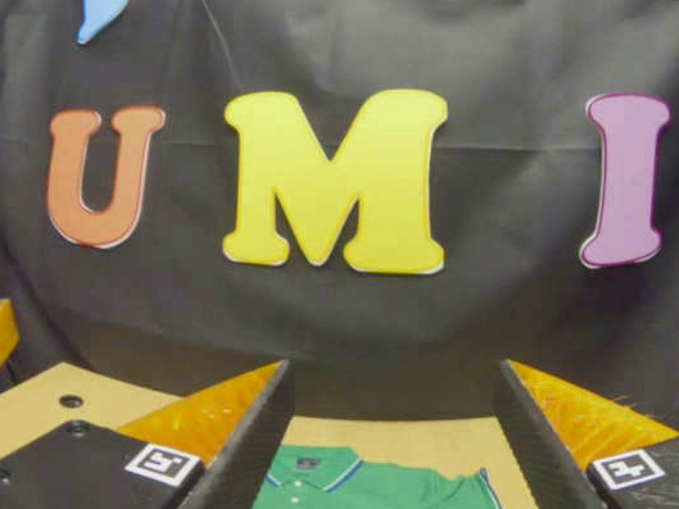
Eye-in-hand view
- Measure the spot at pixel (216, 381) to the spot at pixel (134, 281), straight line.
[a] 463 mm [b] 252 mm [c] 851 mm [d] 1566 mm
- [b]
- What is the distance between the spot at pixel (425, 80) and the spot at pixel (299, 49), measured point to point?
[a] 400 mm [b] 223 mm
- [b]
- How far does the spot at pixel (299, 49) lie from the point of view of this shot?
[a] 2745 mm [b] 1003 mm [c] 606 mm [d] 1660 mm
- [c]
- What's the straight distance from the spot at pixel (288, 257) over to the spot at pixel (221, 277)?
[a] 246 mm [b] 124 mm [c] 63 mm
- [b]
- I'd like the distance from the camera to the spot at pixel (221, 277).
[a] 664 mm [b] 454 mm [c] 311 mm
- [a]
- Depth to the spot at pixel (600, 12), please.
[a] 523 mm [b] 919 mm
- [a]
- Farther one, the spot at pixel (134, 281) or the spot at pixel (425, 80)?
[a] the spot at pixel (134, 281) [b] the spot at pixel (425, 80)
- [a]
